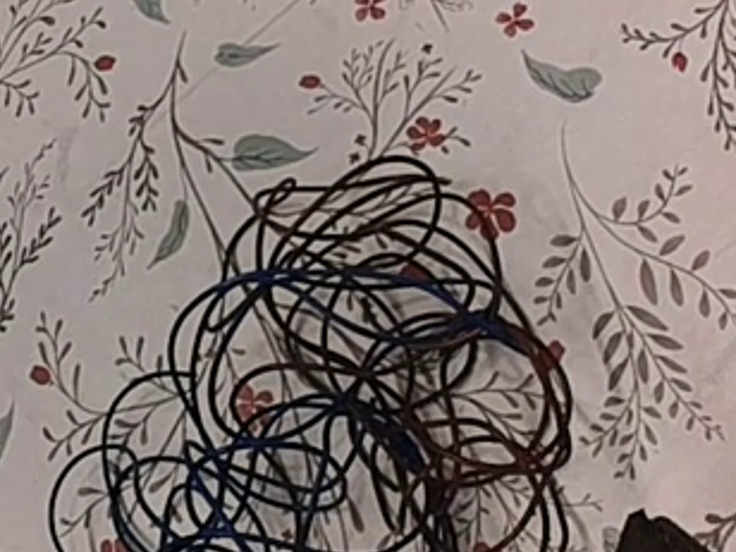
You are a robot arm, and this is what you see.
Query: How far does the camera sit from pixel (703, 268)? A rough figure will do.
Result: Roughly 22 centimetres from the viewpoint.
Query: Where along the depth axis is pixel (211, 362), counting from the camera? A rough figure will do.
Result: Estimated at 27 centimetres.
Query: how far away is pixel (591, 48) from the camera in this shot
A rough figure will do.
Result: 25 centimetres.
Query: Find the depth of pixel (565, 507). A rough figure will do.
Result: It's 22 centimetres away.
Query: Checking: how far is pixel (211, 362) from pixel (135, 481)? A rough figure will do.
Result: Straight line: 5 centimetres.
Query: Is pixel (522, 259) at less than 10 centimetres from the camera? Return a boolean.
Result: False
